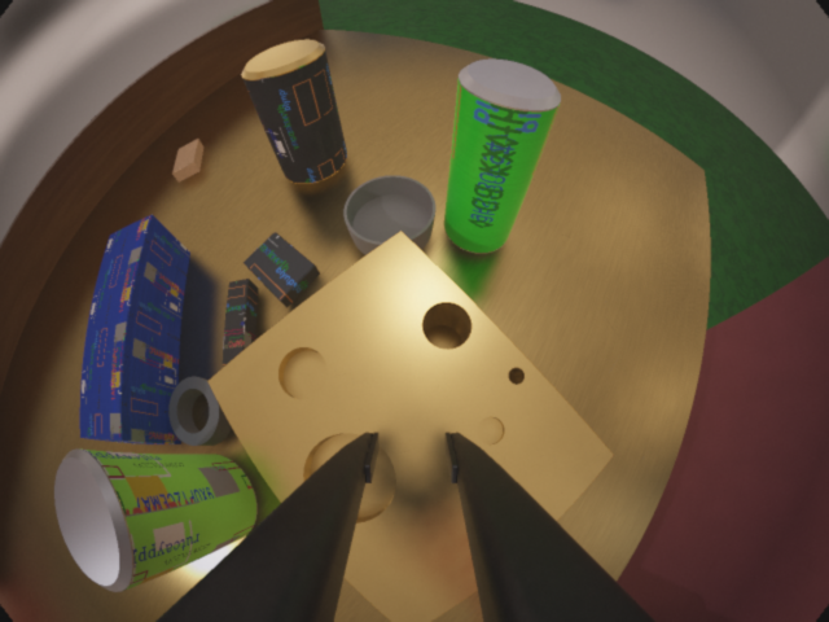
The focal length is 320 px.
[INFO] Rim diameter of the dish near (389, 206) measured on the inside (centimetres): 6
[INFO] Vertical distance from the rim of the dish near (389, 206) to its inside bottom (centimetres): 2
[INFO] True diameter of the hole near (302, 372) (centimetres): 3
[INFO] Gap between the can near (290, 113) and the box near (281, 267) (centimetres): 6
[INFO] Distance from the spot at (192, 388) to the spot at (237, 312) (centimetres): 6
